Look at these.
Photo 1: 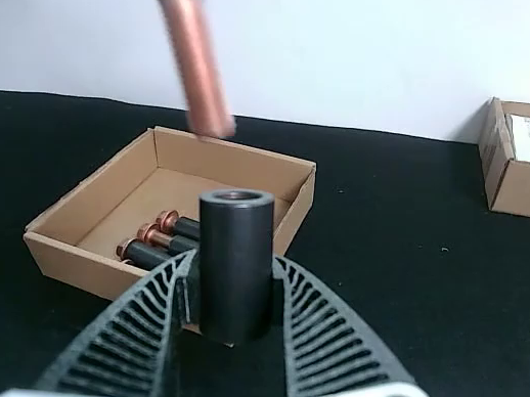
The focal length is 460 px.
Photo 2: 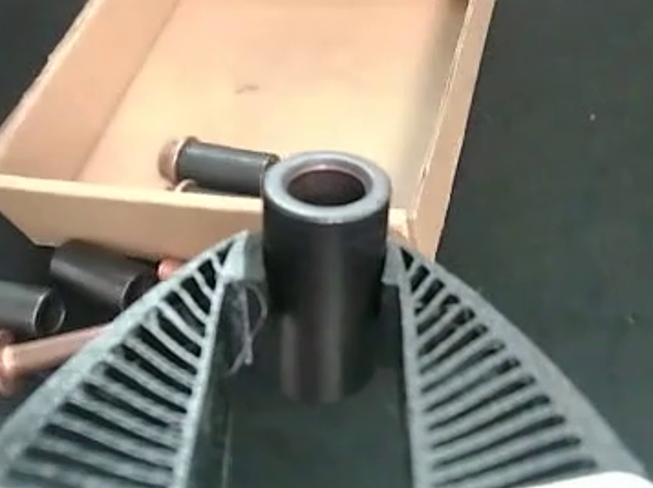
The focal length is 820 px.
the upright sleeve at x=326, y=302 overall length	0.04 m.
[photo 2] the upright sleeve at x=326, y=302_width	0.02 m.
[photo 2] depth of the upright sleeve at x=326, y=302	0.13 m.
